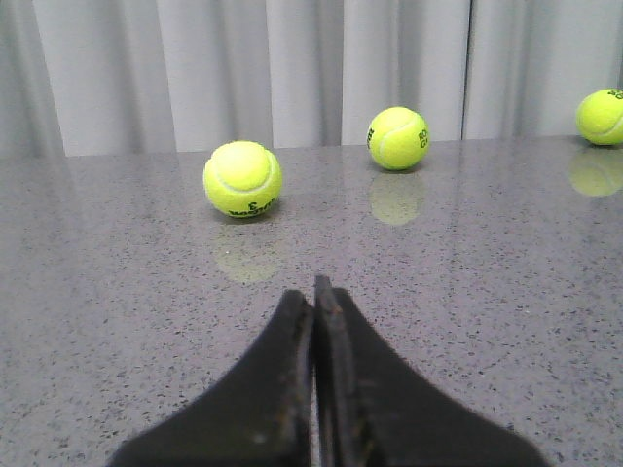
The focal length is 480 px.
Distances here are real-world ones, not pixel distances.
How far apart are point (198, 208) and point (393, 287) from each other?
0.231 m

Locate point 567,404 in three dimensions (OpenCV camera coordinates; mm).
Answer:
(109, 82, 206)

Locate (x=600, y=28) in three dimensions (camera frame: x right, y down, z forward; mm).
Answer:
(362, -230, 604)

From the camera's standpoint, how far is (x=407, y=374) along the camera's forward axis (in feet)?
0.257

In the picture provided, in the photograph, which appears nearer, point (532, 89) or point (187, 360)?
point (187, 360)

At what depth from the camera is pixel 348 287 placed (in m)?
0.307

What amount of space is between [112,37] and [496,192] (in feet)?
1.669

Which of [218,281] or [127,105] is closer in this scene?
[218,281]

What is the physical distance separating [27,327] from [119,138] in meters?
0.430

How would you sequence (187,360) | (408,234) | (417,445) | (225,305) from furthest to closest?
(408,234) → (225,305) → (187,360) → (417,445)

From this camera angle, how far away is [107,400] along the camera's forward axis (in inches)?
8.94

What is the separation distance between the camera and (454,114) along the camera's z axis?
2.112ft

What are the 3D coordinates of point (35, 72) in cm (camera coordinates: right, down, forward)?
(-36.5, -18.4, 63.5)

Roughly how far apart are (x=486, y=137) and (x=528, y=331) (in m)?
0.445

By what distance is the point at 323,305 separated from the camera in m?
0.108

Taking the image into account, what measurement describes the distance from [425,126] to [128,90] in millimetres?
403

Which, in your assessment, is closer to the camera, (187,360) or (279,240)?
(187,360)

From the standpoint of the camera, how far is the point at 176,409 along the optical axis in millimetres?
217

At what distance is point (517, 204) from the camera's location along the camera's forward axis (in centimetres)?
41.7

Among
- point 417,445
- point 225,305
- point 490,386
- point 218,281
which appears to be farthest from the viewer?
point 218,281

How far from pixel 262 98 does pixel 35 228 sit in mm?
323

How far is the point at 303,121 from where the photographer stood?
2.132ft

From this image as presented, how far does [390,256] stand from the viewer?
343 mm
